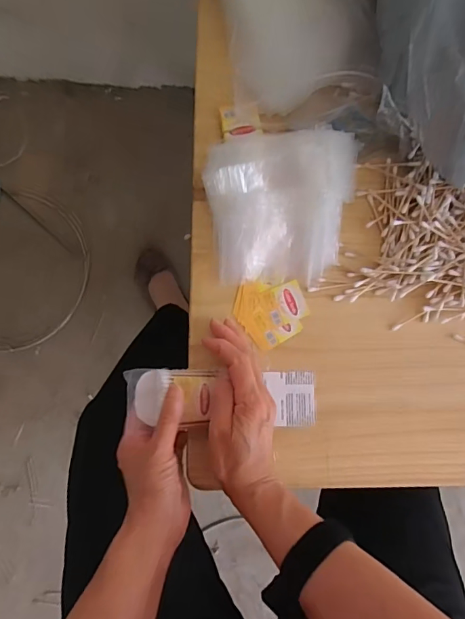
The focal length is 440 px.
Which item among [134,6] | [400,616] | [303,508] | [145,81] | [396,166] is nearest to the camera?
[400,616]

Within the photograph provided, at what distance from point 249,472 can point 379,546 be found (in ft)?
0.77

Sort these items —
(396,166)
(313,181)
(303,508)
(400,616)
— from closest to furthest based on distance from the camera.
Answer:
(400,616) < (303,508) < (313,181) < (396,166)

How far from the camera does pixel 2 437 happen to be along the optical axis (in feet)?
2.84

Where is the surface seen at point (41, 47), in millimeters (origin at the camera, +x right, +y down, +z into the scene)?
(-391, -536, 894)

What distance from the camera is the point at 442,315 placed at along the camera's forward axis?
0.45m

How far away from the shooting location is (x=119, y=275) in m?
0.93

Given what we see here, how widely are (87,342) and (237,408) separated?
0.61 metres

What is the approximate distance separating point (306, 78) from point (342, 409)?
340 mm

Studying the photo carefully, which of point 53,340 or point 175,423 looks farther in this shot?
point 53,340

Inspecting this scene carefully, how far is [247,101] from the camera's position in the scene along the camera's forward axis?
0.46 metres

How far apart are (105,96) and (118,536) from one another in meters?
0.92

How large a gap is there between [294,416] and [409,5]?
36.7 cm

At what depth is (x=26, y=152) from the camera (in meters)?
0.94

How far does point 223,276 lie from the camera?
44.2cm

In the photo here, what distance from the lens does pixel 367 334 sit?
45.0cm

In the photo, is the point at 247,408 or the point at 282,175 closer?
the point at 247,408

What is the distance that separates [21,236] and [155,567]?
678 mm

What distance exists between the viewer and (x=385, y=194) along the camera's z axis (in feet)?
1.53

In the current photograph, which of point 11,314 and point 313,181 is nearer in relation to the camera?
point 313,181

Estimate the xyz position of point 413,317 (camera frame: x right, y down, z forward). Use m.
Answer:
(0.187, 0.008, 0.453)

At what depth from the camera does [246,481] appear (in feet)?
1.18

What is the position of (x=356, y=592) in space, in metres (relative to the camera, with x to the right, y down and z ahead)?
(0.081, 0.186, 0.286)
